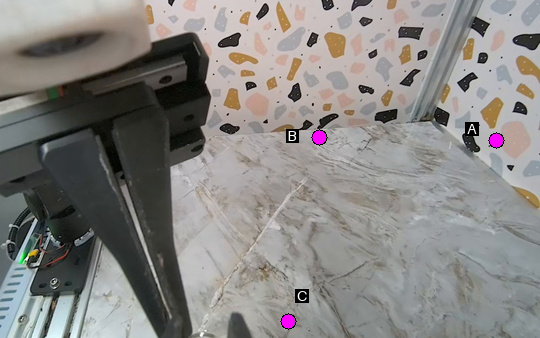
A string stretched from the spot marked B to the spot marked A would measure 32.6 cm.
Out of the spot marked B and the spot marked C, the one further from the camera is the spot marked B.
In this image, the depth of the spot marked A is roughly 70.7 cm.
